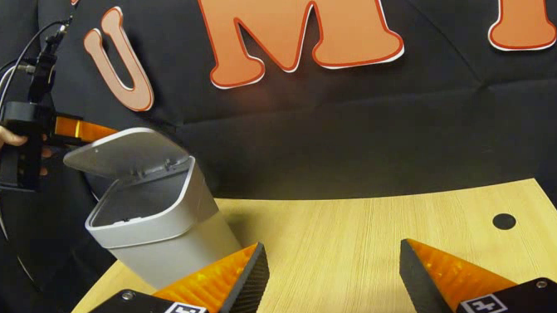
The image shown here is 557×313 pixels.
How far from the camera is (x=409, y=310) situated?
0.37m

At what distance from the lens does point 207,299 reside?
9.9 cm

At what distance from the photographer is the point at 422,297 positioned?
9.7cm

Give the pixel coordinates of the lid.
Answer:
[127,150]

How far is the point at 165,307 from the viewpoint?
3.12 inches

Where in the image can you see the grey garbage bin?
(164, 226)

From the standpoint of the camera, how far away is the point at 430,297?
0.09 m

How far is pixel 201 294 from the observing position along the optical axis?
103 millimetres
